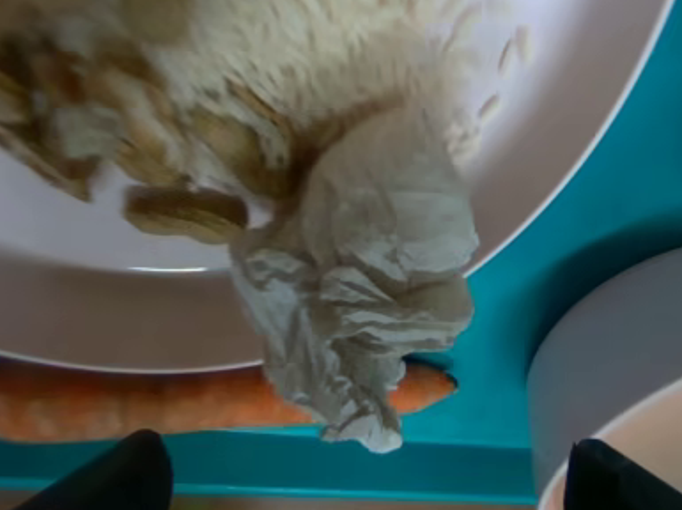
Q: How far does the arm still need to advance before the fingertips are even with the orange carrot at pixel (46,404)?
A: 3.7 cm.
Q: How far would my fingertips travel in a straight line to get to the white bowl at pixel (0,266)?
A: 9.8 cm.
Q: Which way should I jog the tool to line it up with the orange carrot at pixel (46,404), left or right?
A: Left.
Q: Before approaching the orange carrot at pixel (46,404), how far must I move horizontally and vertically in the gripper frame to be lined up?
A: 7.7 cm left, then 2.0 cm down.
